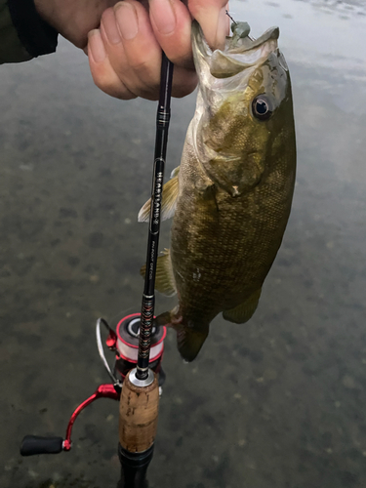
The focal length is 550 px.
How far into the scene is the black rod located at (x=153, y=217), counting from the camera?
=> 47.8 cm
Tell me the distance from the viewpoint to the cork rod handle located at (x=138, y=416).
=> 53.0 cm
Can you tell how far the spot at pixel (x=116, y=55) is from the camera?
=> 45.7 cm
